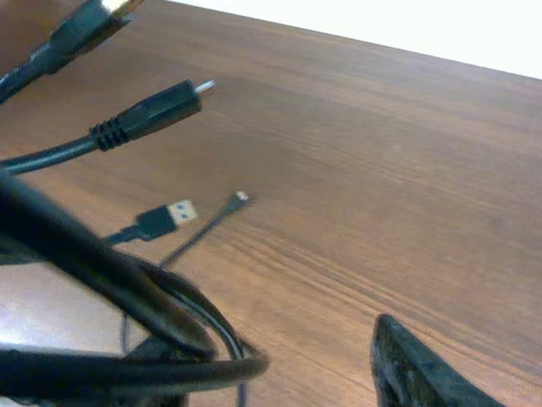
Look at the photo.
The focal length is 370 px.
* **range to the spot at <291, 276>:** 425 mm
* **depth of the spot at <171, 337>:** 77 mm
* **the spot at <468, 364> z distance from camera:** 352 mm
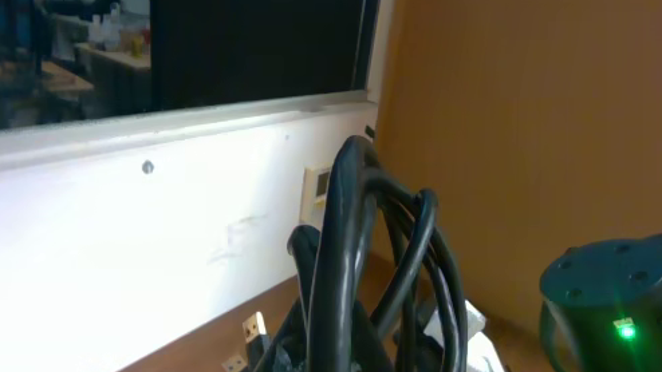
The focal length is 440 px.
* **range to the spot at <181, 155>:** 646 mm
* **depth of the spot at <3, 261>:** 506 mm
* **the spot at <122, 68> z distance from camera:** 582 mm
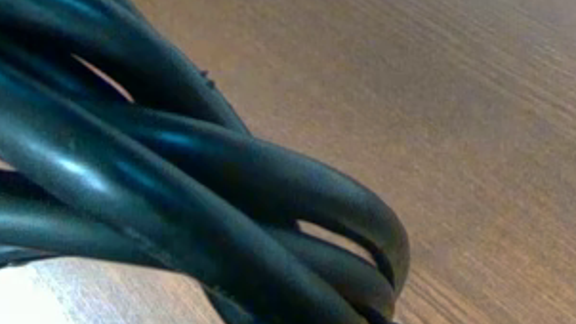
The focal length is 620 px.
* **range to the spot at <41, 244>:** 68 mm
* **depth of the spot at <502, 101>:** 413 mm
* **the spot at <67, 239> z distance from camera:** 67 mm
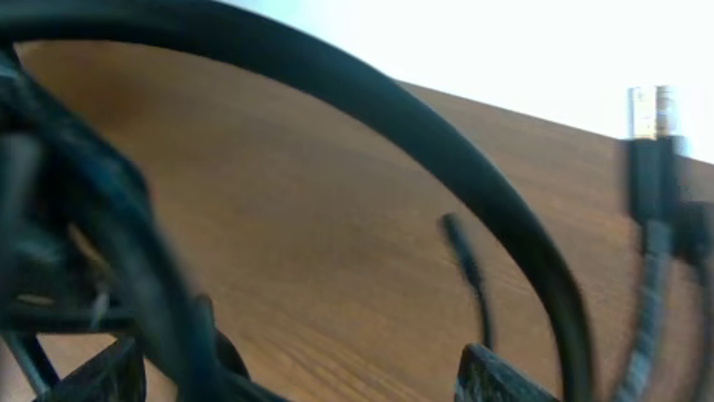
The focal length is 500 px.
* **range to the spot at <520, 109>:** 661 mm
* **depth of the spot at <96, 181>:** 72 mm
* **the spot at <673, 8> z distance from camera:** 495 mm
